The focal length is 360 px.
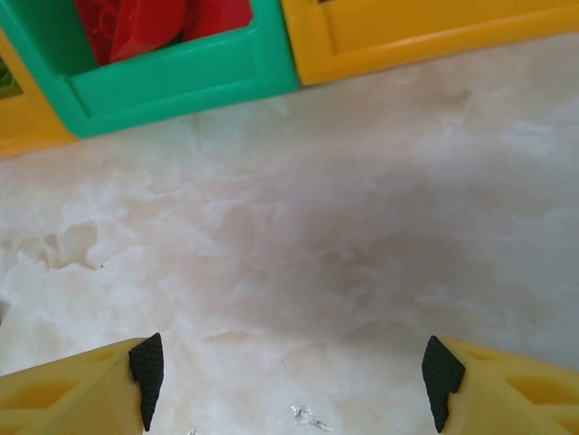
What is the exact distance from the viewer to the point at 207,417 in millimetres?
161

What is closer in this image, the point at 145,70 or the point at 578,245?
the point at 578,245

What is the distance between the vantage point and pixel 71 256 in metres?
0.20

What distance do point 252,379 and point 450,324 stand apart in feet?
0.29

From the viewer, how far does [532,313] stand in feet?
0.44

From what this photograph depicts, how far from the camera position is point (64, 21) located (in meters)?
0.17

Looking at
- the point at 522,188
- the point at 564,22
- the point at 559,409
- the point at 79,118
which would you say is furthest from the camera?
the point at 79,118

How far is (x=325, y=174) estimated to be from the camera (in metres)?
0.17

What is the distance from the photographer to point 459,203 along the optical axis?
150 millimetres

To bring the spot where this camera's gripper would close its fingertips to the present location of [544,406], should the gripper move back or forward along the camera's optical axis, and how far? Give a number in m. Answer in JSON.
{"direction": "back", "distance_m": 0.034}

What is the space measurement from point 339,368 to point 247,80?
12.8cm

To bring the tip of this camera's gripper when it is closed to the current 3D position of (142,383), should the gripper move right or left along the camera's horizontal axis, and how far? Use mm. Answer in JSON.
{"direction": "left", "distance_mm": 36}

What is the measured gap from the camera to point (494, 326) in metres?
0.14

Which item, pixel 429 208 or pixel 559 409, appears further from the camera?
pixel 429 208

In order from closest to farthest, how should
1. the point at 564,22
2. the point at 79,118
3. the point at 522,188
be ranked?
the point at 564,22
the point at 522,188
the point at 79,118

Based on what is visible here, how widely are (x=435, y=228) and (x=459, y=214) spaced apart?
0.01 metres

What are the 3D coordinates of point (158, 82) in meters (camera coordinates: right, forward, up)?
(-0.058, 0.158, 0.062)

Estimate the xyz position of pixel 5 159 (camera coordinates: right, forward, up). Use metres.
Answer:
(-0.194, 0.240, 0.042)

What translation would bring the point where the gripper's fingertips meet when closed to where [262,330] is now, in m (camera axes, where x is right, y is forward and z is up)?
(-0.013, 0.069, -0.014)

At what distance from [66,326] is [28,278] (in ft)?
0.14

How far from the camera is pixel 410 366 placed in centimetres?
14.2

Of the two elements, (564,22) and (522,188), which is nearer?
(564,22)

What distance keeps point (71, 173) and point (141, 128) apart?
0.181ft

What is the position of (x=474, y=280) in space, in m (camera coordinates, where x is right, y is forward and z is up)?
(0.074, 0.142, -0.024)

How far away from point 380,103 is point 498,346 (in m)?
0.12

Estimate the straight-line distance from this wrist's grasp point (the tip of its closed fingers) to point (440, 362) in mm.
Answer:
37

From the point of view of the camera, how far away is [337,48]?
138 mm
